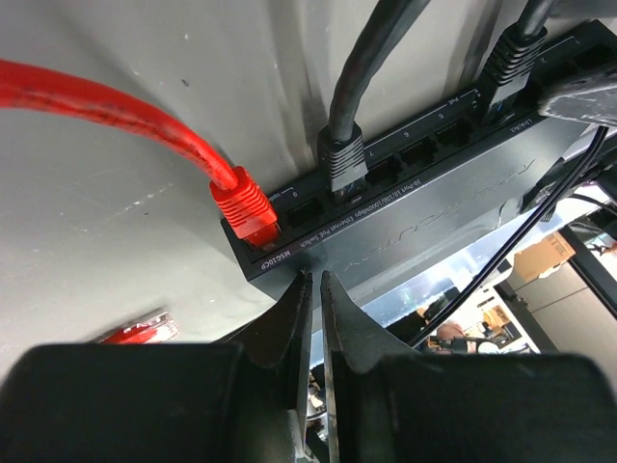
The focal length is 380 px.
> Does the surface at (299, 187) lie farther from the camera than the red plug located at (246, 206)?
Yes.
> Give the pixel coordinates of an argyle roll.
Not in this picture.
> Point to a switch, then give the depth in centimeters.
(434, 206), 15.0 cm
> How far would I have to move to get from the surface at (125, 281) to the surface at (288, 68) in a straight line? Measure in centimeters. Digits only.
9.6
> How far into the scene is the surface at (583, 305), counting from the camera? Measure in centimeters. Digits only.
401.0
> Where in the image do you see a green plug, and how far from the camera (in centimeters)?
No green plug in this image.
